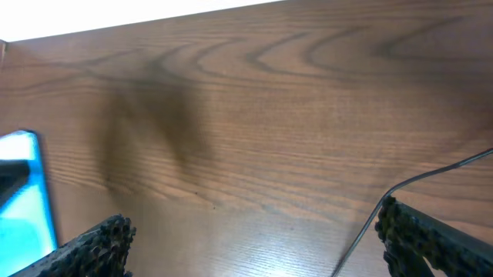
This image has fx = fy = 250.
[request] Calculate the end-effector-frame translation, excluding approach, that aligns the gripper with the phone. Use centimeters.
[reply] left 17.5, down 8.5
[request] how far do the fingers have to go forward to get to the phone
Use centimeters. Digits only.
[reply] 7.6
